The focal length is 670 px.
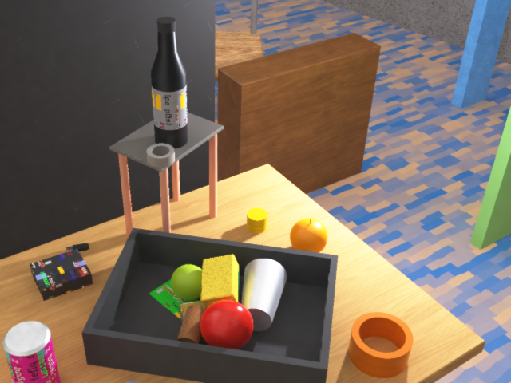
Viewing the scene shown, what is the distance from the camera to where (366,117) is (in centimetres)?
267.3

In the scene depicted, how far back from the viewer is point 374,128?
314.4 centimetres

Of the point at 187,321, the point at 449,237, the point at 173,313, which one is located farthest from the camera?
the point at 449,237

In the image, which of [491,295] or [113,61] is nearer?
[113,61]

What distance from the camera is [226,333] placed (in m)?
1.031

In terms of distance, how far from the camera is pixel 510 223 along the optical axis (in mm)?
2497

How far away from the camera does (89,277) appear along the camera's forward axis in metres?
1.210

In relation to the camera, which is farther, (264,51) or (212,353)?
(264,51)

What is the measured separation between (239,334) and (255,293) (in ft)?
0.339

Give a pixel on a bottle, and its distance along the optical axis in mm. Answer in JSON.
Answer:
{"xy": [168, 88], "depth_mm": 1137}

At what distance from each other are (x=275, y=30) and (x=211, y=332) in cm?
323.6

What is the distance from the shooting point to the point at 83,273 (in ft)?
3.958

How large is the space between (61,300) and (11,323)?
3.62 inches

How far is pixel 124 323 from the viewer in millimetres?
1147

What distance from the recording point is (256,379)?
3.386ft

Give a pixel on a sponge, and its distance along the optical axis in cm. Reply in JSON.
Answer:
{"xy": [219, 279], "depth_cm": 113.2}

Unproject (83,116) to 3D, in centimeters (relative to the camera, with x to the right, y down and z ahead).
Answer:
(-38.7, -17.0, 151.0)

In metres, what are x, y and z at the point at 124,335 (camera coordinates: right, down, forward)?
(-0.202, 0.222, 1.032)

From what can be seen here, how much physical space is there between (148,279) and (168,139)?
26.2 cm
